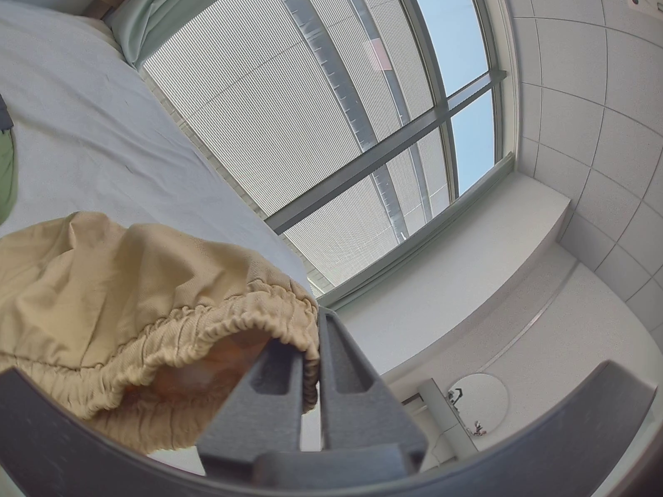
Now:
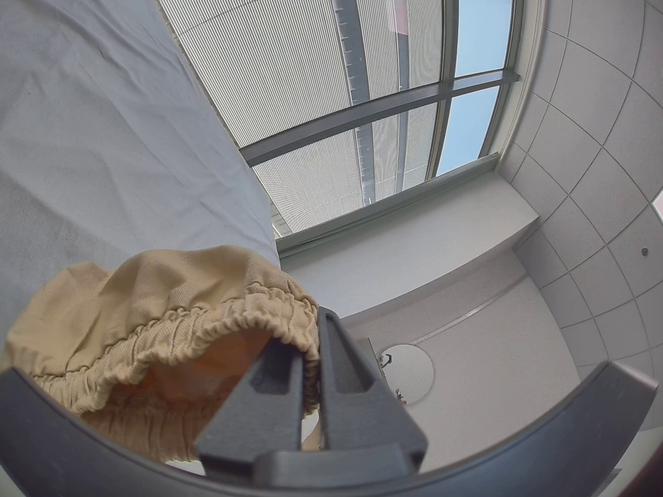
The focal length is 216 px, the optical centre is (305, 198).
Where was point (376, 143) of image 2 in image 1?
[394, 177]
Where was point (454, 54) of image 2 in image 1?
[438, 74]
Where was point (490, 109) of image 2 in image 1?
[490, 114]
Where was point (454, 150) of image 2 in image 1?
[469, 165]
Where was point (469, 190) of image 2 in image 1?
[498, 197]
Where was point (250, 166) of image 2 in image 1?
[280, 231]
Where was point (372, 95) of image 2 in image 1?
[378, 136]
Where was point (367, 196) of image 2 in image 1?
[399, 231]
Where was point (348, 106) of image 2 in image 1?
[359, 153]
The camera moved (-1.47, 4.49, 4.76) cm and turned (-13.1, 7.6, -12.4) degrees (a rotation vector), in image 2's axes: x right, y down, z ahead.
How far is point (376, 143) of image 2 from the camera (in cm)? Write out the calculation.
Same point in image 1: (394, 177)
Lens distortion: small
With the camera's turn undone = (394, 177) rotated by (13.1, -7.6, 12.4) degrees = (373, 145)
Shift in x = 373 − 376 = -3 px, too small to triangulate
Depth by eye ≈ 164.5 cm
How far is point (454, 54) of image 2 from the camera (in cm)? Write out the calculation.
Same point in image 1: (438, 74)
Lens distortion: too large to triangulate
Depth by eye ≈ 120.9 cm
